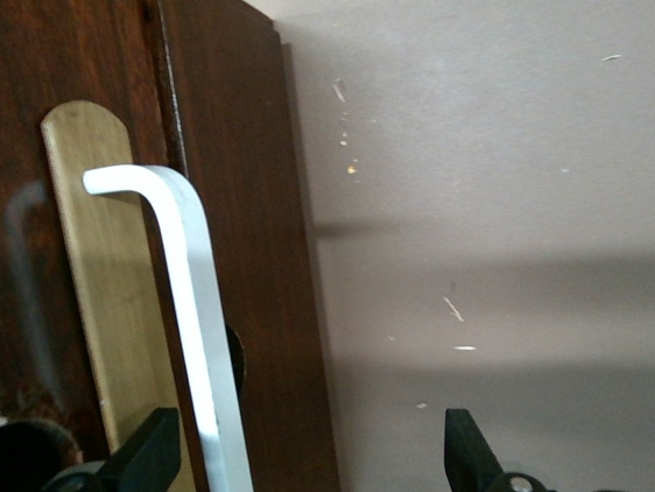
closer one (the white loop handle at (192, 314), pixel (277, 194)): The white loop handle at (192, 314)
pixel (4, 11) distance from viewpoint: 11.9cm
range to pixel (497, 436): 26.3cm
measured depth of pixel (378, 159): 26.3cm
pixel (85, 237) z-depth: 13.1cm
